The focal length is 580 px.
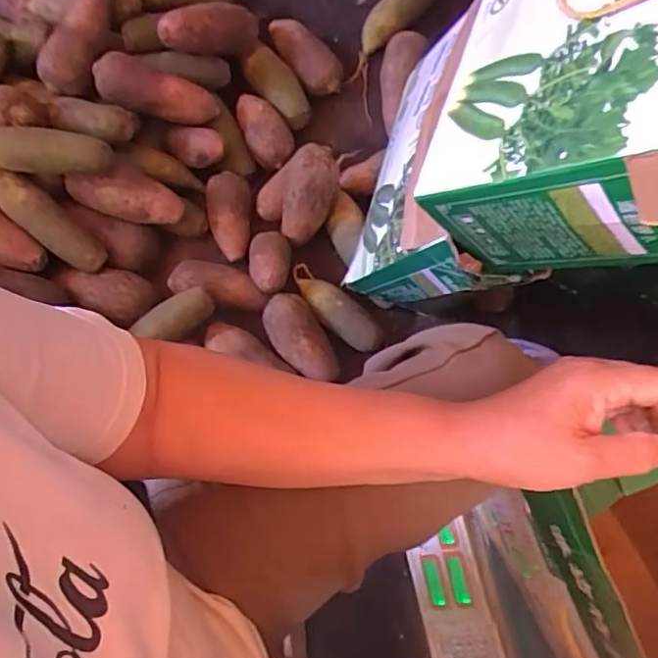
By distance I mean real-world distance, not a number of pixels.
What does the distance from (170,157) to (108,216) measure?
123mm

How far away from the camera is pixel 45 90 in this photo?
29.82 inches

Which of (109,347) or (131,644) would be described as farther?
(109,347)

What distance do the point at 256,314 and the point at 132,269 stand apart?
18.0 cm

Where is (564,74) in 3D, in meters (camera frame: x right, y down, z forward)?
(0.175, -0.189, 0.434)

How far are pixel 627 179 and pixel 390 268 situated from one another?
31.6 cm

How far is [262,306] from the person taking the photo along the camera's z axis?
31.15 inches

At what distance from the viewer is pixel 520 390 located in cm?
31.4

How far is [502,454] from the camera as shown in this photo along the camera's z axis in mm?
302

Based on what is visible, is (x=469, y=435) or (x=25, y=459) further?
(x=469, y=435)

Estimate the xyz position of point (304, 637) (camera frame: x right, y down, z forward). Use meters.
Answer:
(-0.032, 0.407, 0.763)

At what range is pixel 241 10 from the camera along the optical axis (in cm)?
81.3

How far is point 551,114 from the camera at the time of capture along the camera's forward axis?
0.433 metres

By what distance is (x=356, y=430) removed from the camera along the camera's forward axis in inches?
12.83

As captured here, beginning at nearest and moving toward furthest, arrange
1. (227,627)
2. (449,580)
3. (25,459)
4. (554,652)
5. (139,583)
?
1. (25,459)
2. (139,583)
3. (227,627)
4. (554,652)
5. (449,580)

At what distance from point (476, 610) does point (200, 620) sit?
1.446 ft

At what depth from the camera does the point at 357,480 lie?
1.146ft

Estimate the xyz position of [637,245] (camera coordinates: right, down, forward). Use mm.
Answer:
(245, -66, 462)

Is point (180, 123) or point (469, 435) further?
point (180, 123)

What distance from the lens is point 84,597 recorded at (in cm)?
26.3

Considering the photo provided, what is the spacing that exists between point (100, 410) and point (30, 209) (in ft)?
1.685

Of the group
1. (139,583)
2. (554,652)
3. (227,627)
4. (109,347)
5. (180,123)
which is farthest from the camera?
(180,123)

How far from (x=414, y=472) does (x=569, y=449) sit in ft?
0.278
